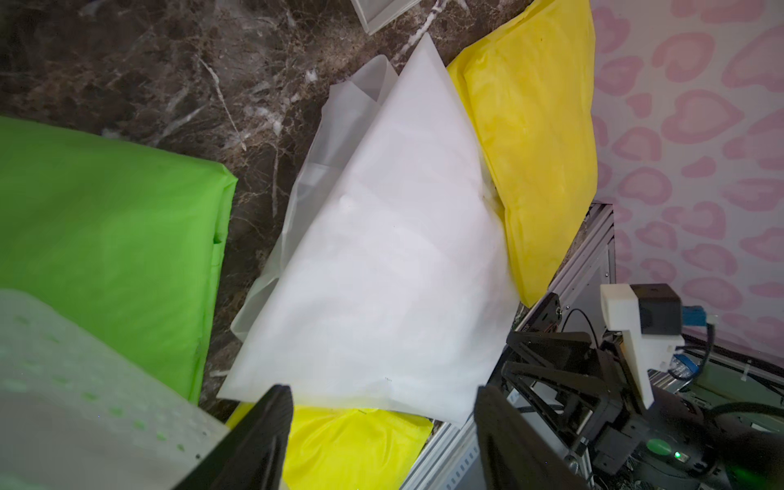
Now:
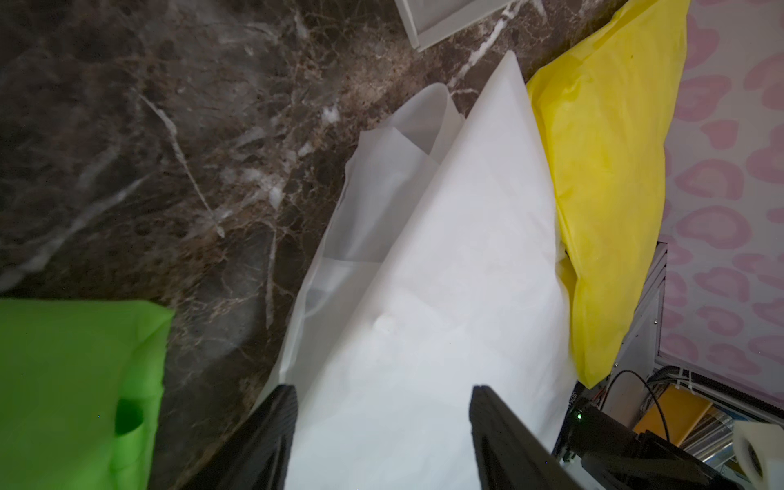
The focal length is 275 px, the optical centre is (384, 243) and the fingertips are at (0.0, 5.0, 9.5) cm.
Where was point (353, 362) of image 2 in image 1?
[327, 224]
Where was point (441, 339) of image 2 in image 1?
[387, 225]
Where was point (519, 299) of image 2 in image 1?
[448, 210]
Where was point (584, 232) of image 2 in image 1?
[507, 172]
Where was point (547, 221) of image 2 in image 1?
[468, 155]
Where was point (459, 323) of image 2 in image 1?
[403, 217]
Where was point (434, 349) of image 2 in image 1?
[382, 230]
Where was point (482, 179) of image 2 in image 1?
[412, 117]
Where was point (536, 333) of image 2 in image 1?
[467, 242]
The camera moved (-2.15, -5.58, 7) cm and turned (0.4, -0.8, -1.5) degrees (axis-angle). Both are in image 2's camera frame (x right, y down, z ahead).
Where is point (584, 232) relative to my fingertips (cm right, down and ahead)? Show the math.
Match in image 1: (507, 172)
Lens distortion: small
Corrected for the turn = (507, 172) rotated by (-0.4, 0.8, 1.5) degrees = (513, 177)
Disparity in x = 513 - 584 = -71 px
Pixels from centre = 513 - 384 = 129 px
Depth = (focal length * move right - pixels from centre * move ahead) / disparity = (275 * (-2.15) - 129 * 7) / (-71) = (-591.25 - 903) / (-71) = -1494.25 / (-71) = 21.0 cm
Right of the camera = (x - centre x) * depth / focal length = (584 - 384) * 21.0 / 275 = 15.3 cm
Down from the camera = (y - centre y) * depth / focal length = (232 - 243) * 21.0 / 275 = -0.8 cm
Offset = (right, down, depth) - fingertips = (15.3, -0.8, 21.0) - (0.0, 5.0, 9.5) = (15.3, -5.8, 11.5) cm
Would closing now pinch that exact spot? no
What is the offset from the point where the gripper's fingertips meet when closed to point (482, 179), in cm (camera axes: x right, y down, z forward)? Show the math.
Match in image 1: (412, 117)
Lens distortion: small
Corrected for the turn = (412, 117) rotated by (-0.4, 0.8, 1.5) degrees = (419, 120)
Disparity in x = 419 - 482 = -63 px
Pixels from centre = 419 - 384 = 35 px
Depth = (focal length * move right - pixels from centre * move ahead) / disparity = (275 * (-2.15) - 35 * 7) / (-63) = (-591.25 - 245) / (-63) = -836.25 / (-63) = 13.3 cm
Right of the camera ~ 4.8 cm
Down from the camera ~ -2.9 cm
Offset = (right, down, depth) - fingertips = (4.8, -2.9, 13.3) - (0.0, 5.0, 9.5) = (4.8, -7.9, 3.8) cm
Would closing now pinch that exact spot? no
